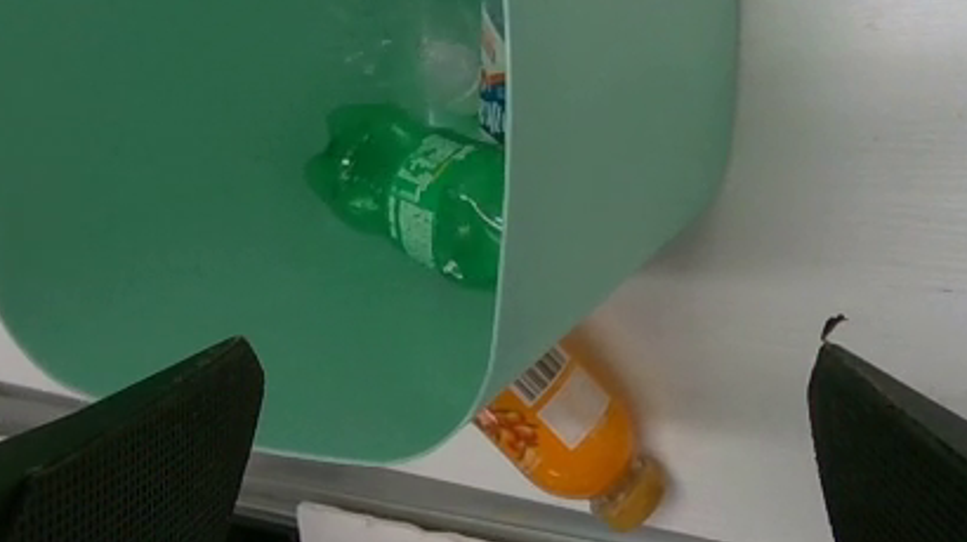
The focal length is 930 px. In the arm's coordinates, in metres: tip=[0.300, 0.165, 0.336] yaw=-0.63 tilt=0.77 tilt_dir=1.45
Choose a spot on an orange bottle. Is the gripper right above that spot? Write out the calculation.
Orange bottle: pixel (562, 422)
Spot straight below the gripper: (854, 149)
Error right in the image ≈ -0.122 m
Error up in the image ≈ -0.140 m
Image right, in the arm's axes = (cos(yaw), sin(yaw)) = (cos(-0.63), sin(-0.63)) = (0.808, -0.589)
Image up, in the arm's axes = (-sin(yaw), cos(yaw)) = (0.589, 0.808)
Move = error right · image right + error up · image up = -0.122 · (0.808, -0.589) + (-0.140) · (0.589, 0.808) = (-0.181, -0.041) m
Goal = tip + move = (0.300, 0.165) + (-0.181, -0.041) = (0.119, 0.124) m
Distance to move = √((-0.181)² + (-0.041)²) = 0.186 m
Lined up (within 0.02 m)? 0.186 ≥ 0.02, so no
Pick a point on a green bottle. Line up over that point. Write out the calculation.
Green bottle: pixel (420, 187)
Spot straight below the gripper: (854, 149)
Error right in the image ≈ -0.166 m
Error up in the image ≈ -0.016 m
Image right, in the arm's axes = (cos(yaw), sin(yaw)) = (cos(-0.63), sin(-0.63)) = (0.808, -0.589)
Image up, in the arm's axes = (-sin(yaw), cos(yaw)) = (0.589, 0.808)
Move = error right · image right + error up · image up = -0.166 · (0.808, -0.589) + (-0.016) · (0.589, 0.808) = (-0.144, 0.085) m
Goal = tip + move = (0.300, 0.165) + (-0.144, 0.085) = (0.156, 0.250) m
Distance to move = √((-0.144)² + 0.085²) = 0.167 m
Lined up before moving (within 0.02 m)? 0.167 ≥ 0.02, so no
